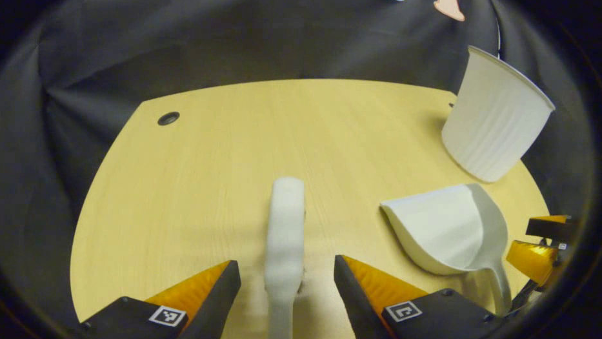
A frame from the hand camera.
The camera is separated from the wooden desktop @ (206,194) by 27.7 cm.
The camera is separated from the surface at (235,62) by 47.0 cm.
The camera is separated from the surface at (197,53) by 41.6 cm.
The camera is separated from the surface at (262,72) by 51.3 cm.
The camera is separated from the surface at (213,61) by 44.7 cm.
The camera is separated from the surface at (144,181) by 28.3 cm.
